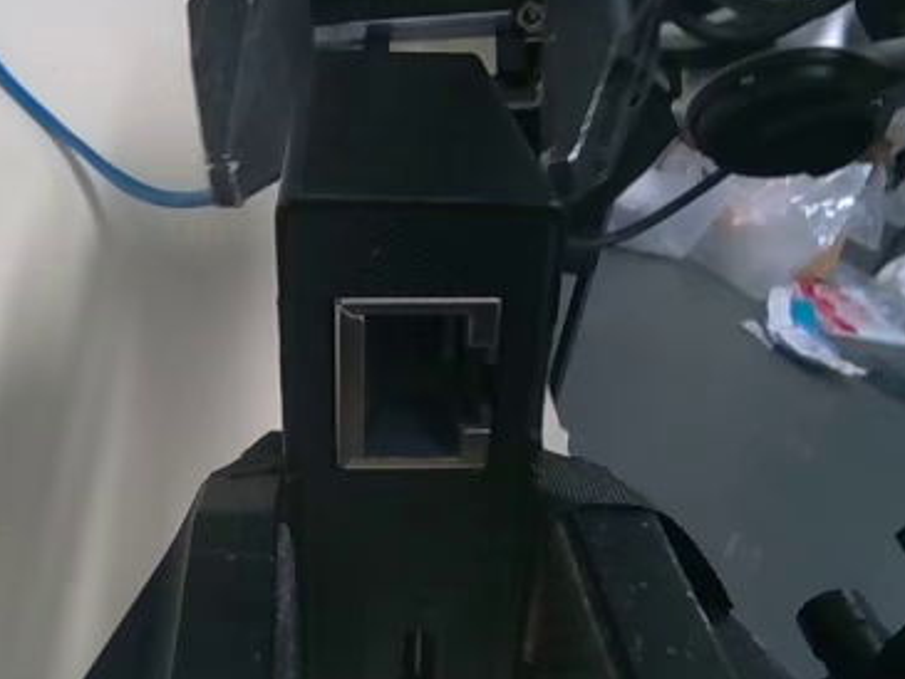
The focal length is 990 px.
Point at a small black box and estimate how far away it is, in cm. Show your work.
Position in the image: (417, 216)
Edges: (286, 413), (541, 413)
Apparent size = 541 - 286 = 255 px
True size ≈ 2.1 cm
Depth = focal length × true size / apparent size = 990 × 2.1 / 255 = 8.2 cm
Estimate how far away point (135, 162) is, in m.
0.350
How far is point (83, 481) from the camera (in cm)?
22.9
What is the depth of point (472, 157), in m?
0.084
